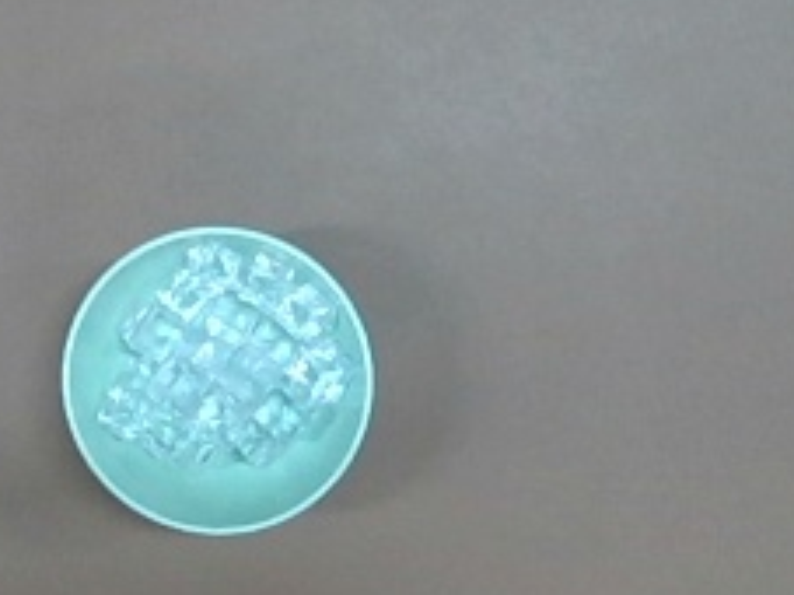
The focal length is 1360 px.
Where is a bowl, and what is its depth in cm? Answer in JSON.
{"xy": [113, 453], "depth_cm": 60.7}
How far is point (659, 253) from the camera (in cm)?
64.1
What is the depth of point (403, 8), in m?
0.62
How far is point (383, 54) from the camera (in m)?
0.62
